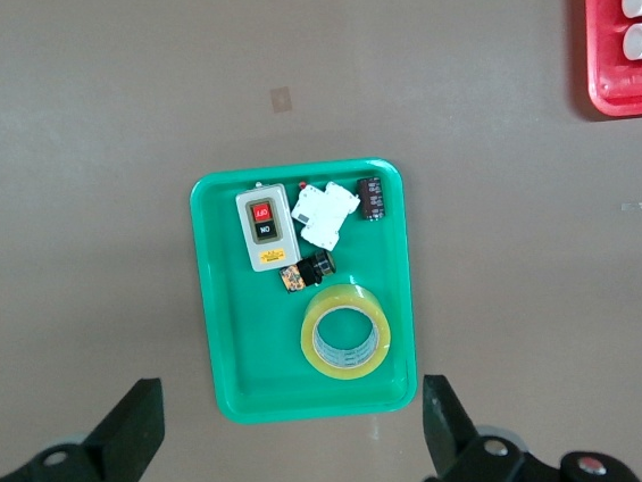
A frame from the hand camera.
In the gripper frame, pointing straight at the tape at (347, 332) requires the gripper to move down.
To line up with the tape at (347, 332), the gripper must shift right.
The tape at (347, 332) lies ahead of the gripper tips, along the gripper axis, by 0.420 metres.
